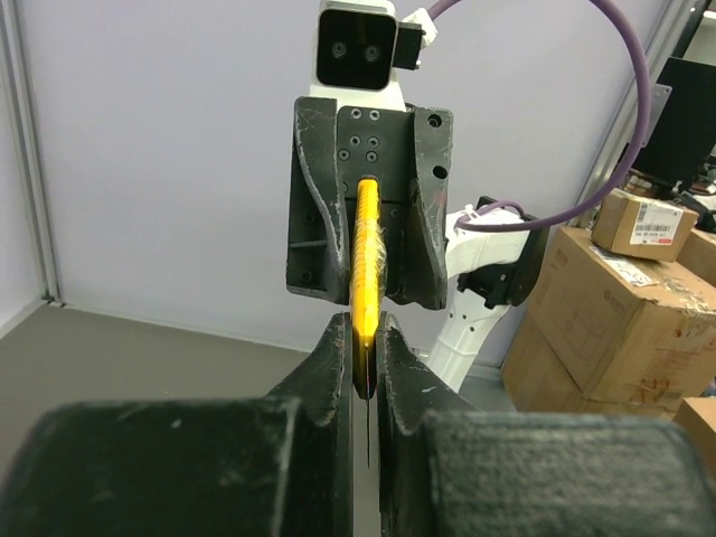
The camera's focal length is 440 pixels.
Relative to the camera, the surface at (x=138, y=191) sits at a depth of 831 mm.
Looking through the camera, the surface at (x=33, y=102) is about 762 mm away.
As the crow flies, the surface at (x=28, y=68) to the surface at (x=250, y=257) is 490 mm.
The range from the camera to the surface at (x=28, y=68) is 738 mm.
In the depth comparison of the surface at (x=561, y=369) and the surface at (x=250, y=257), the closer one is the surface at (x=561, y=369).
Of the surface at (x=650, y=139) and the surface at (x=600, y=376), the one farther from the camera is the surface at (x=650, y=139).
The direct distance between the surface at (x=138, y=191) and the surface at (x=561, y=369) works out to 837 mm.
